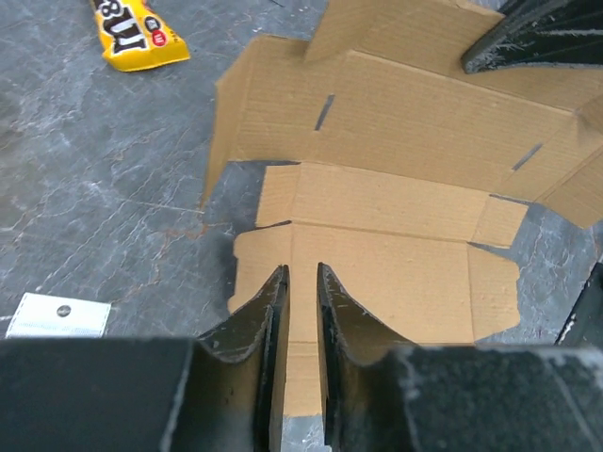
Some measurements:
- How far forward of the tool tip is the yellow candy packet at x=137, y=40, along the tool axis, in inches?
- roughly 8.5 inches
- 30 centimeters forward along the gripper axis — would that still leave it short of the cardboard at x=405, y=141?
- no
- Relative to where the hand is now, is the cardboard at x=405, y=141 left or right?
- right
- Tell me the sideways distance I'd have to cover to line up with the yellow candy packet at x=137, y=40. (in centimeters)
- left 13.0 centimeters
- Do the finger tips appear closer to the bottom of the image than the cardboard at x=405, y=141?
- yes
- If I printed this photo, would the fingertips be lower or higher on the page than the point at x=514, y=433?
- higher
